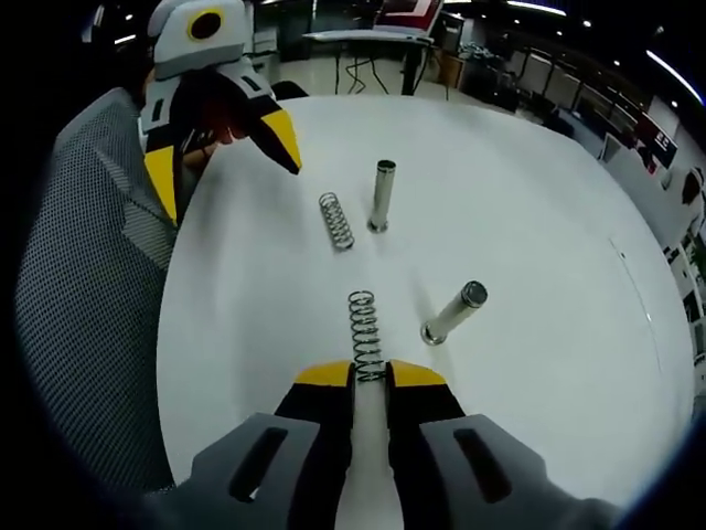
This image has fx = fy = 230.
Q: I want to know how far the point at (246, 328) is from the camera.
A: From the look of it, the point at (246, 328) is 13.0 centimeters from the camera.
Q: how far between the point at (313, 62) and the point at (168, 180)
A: Going straight from the point at (313, 62) to the point at (168, 180) covers 496.7 centimeters.
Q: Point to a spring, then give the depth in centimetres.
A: (362, 322), 13.8 centimeters
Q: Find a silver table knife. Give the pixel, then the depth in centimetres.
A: I can't spot any silver table knife.
